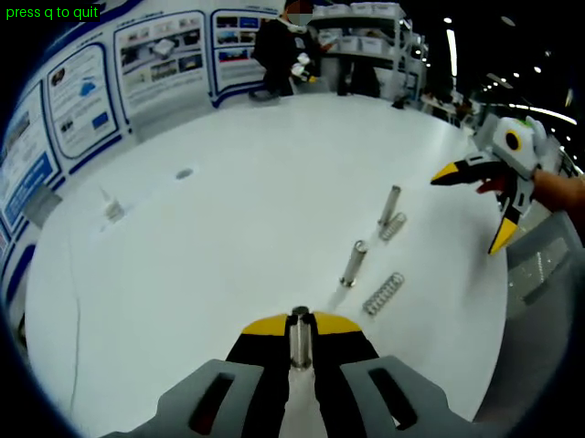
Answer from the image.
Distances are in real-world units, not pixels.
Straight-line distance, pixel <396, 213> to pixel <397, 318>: 15.7 centimetres.
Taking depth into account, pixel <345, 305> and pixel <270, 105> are 93.1 centimetres apart.
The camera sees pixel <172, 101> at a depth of 63.9 centimetres.
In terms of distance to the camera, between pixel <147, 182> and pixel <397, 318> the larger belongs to pixel <147, 182>.
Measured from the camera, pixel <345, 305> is 16.7 centimetres away.
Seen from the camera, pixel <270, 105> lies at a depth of 81.1 centimetres.
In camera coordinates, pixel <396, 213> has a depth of 25.5 centimetres.
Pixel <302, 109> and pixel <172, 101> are 61.7 centimetres apart.
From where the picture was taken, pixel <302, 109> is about 72.1 centimetres away.
